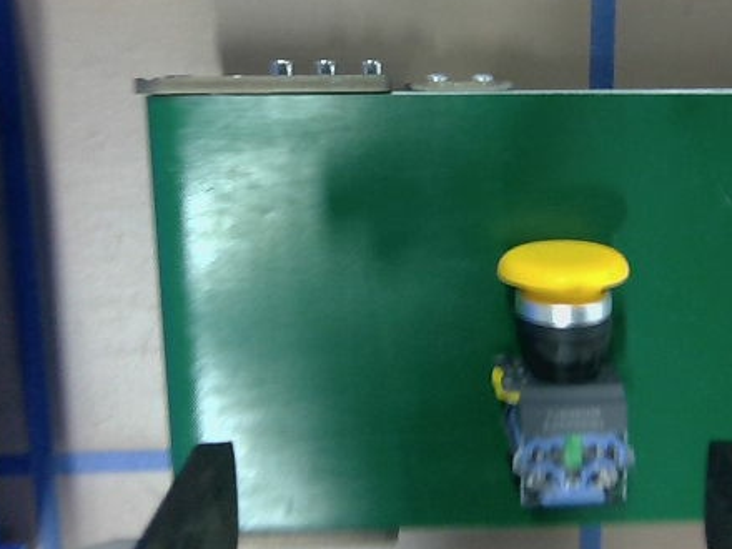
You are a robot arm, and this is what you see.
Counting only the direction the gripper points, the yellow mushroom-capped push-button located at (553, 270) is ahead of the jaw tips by 10 centimetres.
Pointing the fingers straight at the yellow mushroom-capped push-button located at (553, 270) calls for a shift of 3 centimetres to the right and 2 centimetres up.
